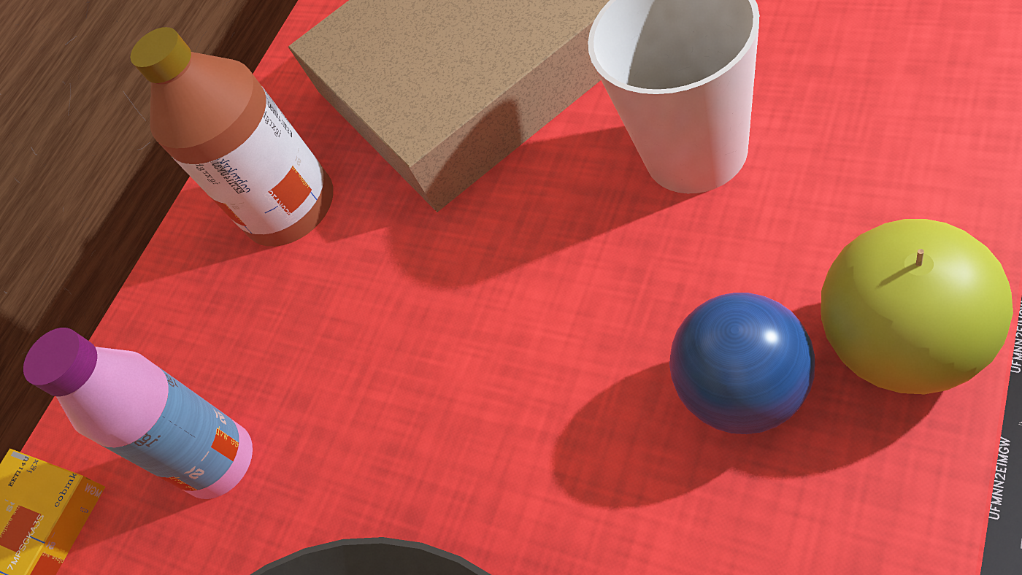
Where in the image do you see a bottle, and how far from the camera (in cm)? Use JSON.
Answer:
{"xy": [232, 140], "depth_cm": 53.4}

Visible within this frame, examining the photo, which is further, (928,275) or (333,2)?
(333,2)

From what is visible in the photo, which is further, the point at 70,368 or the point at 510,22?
the point at 510,22

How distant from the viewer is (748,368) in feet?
1.328

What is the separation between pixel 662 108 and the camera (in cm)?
46.1

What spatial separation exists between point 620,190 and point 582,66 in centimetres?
9.2

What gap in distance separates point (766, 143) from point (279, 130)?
297mm

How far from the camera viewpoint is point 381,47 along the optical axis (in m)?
0.613

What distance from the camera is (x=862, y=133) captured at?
525 mm

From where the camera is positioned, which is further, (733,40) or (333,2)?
(333,2)

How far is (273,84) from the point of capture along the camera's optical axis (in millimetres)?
704

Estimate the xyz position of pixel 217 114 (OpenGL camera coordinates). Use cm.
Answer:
(-16.9, 9.9, -52.4)

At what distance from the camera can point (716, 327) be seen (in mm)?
415

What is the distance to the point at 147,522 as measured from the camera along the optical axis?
1.748 ft

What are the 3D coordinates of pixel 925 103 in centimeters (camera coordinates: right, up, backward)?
(23.8, 10.6, -52.3)

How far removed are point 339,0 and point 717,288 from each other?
41.4cm

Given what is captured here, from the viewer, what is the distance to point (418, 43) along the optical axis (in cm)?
60.4

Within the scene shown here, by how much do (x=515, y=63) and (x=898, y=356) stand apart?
11.54 inches
